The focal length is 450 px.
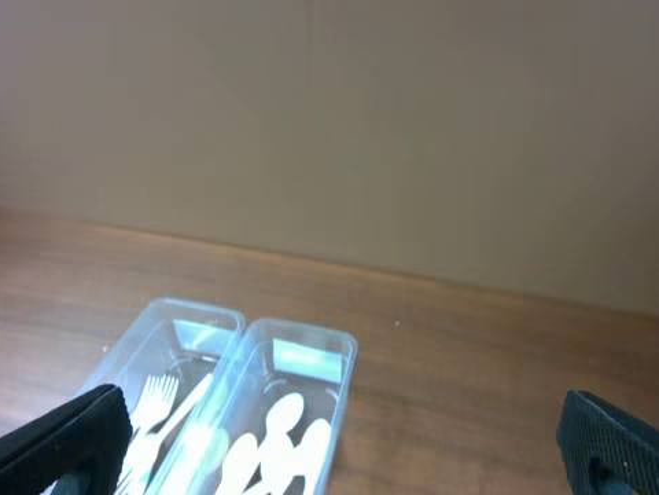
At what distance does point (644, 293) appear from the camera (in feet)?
2.04

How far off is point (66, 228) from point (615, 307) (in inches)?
37.67

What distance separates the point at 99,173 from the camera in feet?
2.58

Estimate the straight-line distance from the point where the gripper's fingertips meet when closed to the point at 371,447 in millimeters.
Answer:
461

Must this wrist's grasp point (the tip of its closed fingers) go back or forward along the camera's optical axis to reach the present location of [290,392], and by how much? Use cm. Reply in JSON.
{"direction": "forward", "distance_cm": 47.2}

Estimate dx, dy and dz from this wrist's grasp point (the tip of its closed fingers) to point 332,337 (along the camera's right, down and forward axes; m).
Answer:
(0.002, 0.070, 0.424)

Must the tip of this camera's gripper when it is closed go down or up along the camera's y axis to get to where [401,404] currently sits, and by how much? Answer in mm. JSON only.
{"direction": "down", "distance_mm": 161}

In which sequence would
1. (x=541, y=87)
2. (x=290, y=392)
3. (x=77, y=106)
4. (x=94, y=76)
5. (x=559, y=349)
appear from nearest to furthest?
(x=541, y=87)
(x=290, y=392)
(x=559, y=349)
(x=94, y=76)
(x=77, y=106)

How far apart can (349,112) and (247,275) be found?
1.044 ft

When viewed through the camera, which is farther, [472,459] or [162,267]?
[162,267]

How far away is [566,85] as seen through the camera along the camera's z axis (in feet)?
1.59

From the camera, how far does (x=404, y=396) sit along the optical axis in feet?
1.83

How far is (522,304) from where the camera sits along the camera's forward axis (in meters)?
0.67

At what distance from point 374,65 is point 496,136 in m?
0.17

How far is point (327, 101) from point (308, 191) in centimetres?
15.0

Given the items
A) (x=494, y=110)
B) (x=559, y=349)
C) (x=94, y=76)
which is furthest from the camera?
(x=94, y=76)

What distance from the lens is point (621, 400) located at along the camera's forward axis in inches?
21.43

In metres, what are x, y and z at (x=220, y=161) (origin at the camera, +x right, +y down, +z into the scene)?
(-0.168, -0.133, 0.692)

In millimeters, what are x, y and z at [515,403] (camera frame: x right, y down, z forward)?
(232, 194, 546)

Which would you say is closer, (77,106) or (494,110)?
(494,110)

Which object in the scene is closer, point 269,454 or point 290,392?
point 269,454

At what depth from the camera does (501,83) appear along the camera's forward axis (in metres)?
0.50

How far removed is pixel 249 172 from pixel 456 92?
0.33 meters

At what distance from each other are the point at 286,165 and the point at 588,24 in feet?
1.34

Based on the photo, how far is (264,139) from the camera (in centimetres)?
64.5

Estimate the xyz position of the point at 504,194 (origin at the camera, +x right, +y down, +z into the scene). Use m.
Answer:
(0.235, -0.071, 0.590)

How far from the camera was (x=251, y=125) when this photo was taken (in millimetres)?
636
